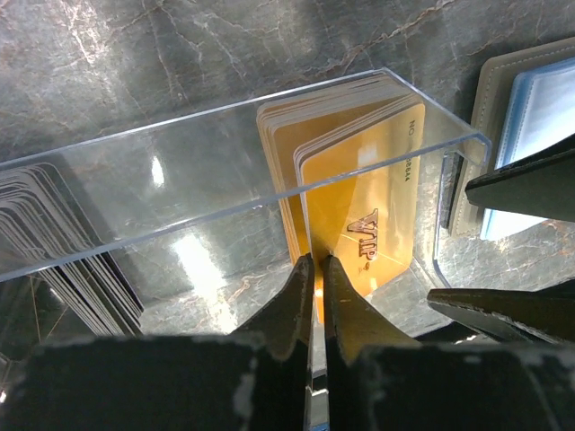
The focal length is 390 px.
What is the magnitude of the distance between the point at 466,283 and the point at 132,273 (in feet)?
0.698

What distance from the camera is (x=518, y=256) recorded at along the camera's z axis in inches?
10.19

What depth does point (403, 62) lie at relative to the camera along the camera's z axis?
0.501ft

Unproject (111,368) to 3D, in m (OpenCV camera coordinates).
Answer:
(-0.014, 0.013, 0.034)

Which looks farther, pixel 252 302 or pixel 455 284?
pixel 455 284

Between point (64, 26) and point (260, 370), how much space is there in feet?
0.423

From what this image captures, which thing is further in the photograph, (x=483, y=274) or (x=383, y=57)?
(x=483, y=274)

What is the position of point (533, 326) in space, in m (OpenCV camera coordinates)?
(0.070, 0.032, 0.104)

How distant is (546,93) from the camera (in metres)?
0.156

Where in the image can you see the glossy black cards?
(18, 224)

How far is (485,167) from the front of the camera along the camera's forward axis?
186mm

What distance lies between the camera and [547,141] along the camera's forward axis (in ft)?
0.567

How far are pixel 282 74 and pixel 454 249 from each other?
157 mm

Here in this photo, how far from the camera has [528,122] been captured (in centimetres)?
16.3

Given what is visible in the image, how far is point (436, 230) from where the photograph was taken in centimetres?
22.0

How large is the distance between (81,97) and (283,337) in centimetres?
11.0

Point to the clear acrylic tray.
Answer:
[207,143]

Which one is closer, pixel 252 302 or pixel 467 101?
pixel 467 101

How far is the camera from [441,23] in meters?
0.146
